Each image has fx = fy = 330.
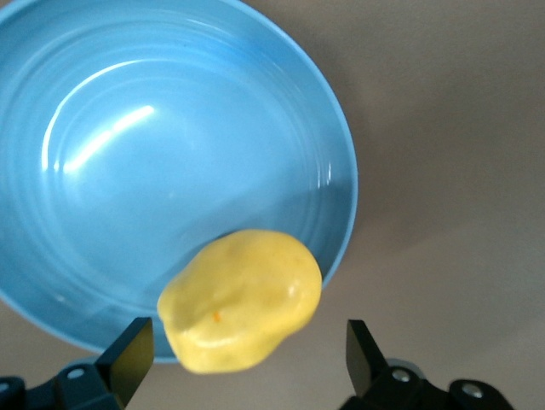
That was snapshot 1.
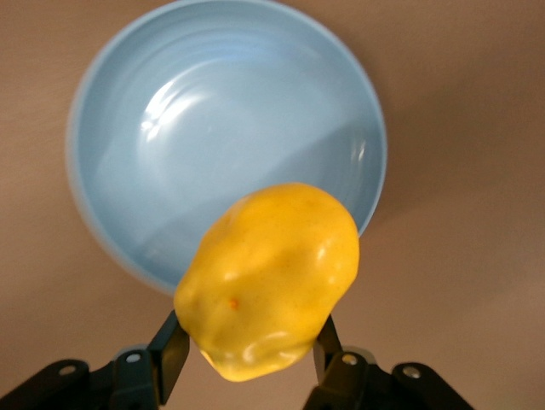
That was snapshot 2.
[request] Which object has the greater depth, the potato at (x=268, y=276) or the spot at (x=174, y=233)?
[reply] the spot at (x=174, y=233)
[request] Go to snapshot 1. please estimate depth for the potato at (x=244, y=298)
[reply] about 161 mm
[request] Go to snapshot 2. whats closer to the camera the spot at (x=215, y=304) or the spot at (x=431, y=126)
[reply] the spot at (x=215, y=304)
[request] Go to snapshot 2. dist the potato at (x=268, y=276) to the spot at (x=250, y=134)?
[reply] about 128 mm
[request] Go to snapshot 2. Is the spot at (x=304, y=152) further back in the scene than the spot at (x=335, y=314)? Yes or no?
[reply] no
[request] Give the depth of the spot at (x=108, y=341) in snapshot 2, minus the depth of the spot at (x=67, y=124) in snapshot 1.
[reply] 116 mm
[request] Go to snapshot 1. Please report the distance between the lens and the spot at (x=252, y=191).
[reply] about 189 mm
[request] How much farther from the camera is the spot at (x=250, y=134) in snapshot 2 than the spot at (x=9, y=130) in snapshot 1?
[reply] 66 mm
